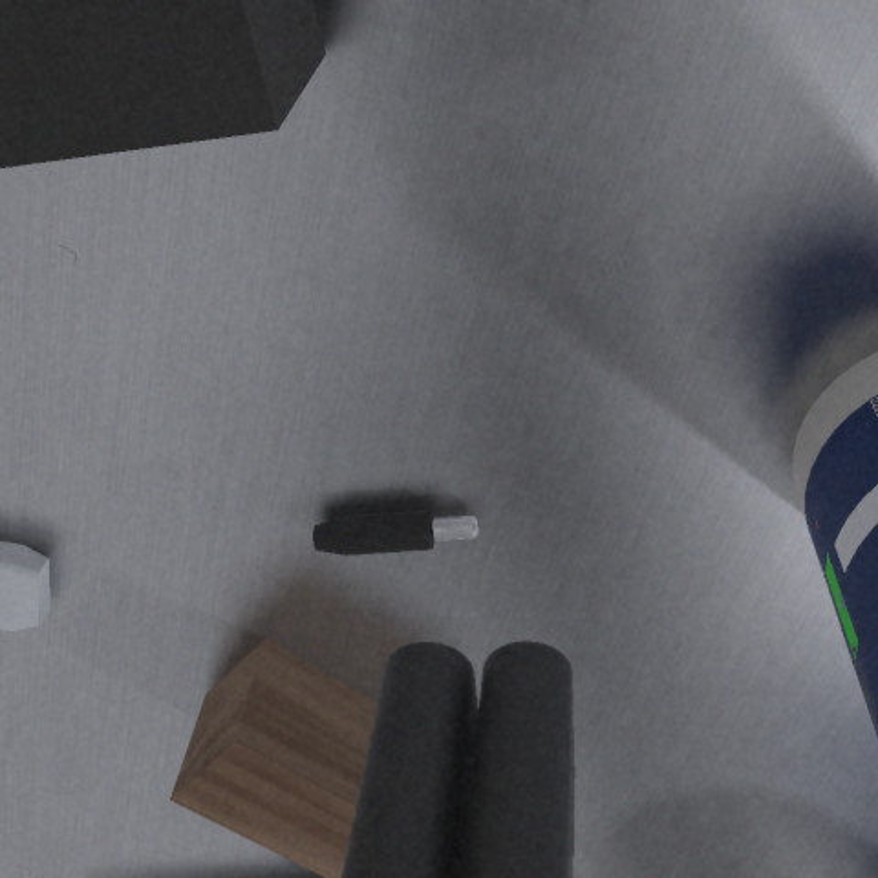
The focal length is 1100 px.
Q1. Must the jaws be moved left so they line up with the block at pixel (280, 758)?
A. Yes
B. No
A1. A

Q2. gripper has to go right for the plug at pixel (390, 533)?
A. Yes
B. No
A2. B

Q3. If you want to line up with the spot at (809, 330), is it a left or a right move?
A. right
B. left
A3. A

